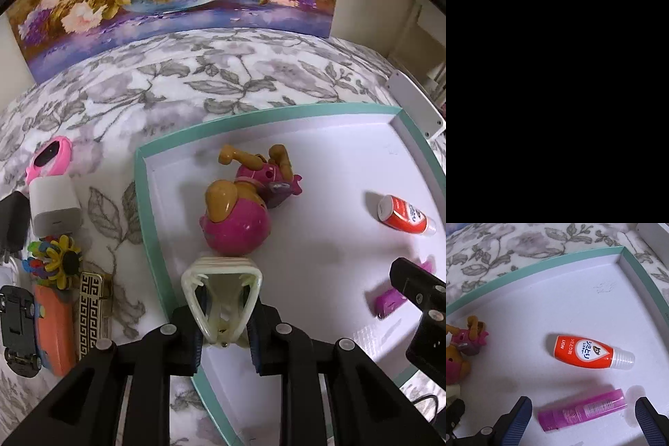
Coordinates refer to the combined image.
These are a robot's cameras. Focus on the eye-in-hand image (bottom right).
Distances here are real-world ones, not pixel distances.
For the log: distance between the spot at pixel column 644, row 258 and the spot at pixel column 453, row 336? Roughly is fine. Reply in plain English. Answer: The 3D distance between the spot at pixel column 644, row 258 and the spot at pixel column 453, row 336 comes to 275 mm.
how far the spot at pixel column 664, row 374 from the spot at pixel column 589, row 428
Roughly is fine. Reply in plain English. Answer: distance from the spot at pixel column 664, row 374 to the spot at pixel column 589, row 428 is roughly 99 mm
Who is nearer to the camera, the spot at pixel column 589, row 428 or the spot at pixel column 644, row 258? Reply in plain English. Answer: Between the spot at pixel column 589, row 428 and the spot at pixel column 644, row 258, the lens is nearest to the spot at pixel column 589, row 428.
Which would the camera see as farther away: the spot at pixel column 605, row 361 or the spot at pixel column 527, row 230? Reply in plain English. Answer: When the spot at pixel column 605, row 361 and the spot at pixel column 527, row 230 are compared by camera distance, the farther is the spot at pixel column 527, row 230.
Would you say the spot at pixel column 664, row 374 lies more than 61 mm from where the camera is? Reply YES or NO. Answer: YES.
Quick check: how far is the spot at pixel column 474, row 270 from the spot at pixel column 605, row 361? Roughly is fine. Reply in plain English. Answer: The direct distance between the spot at pixel column 474, row 270 and the spot at pixel column 605, row 361 works out to 232 mm.
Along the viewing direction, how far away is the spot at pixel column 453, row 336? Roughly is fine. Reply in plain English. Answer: Looking through the camera, the spot at pixel column 453, row 336 is about 150 mm away.
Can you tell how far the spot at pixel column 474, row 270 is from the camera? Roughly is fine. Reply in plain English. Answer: From the viewpoint of this photo, the spot at pixel column 474, row 270 is 217 mm away.
